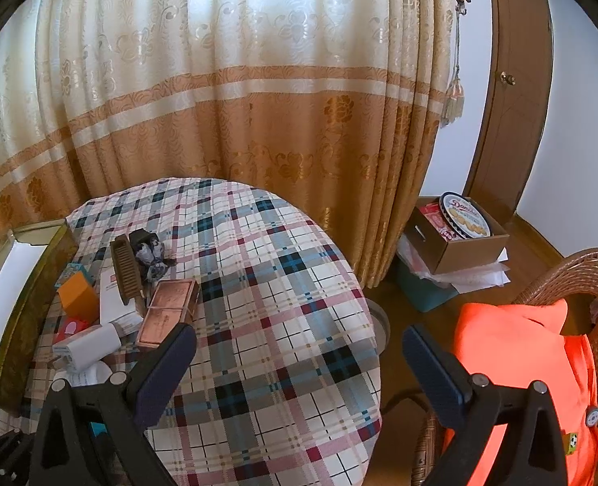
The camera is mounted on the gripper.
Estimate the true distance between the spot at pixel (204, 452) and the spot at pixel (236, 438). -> 26 mm.
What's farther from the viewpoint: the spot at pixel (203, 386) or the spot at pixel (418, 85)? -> The spot at pixel (418, 85).
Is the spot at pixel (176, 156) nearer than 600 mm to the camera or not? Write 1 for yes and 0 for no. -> 1
